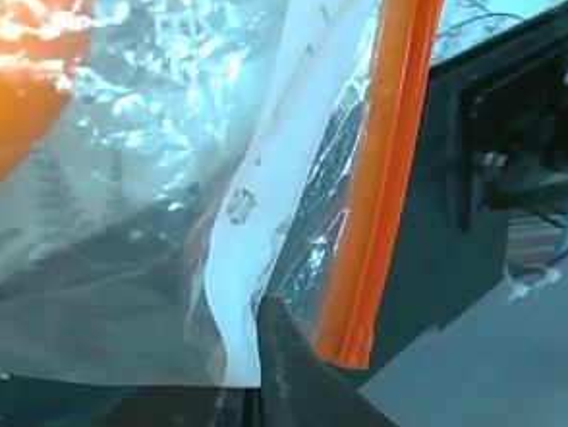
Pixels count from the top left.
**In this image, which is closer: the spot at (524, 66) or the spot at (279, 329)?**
spot at (279, 329)

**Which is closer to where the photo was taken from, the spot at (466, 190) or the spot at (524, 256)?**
spot at (466, 190)

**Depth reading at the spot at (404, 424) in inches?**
14.4

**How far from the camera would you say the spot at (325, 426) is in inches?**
3.2

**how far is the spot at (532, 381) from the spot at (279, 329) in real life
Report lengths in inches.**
16.2

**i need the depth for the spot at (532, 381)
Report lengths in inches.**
19.3

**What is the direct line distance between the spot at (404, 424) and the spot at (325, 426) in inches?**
11.8

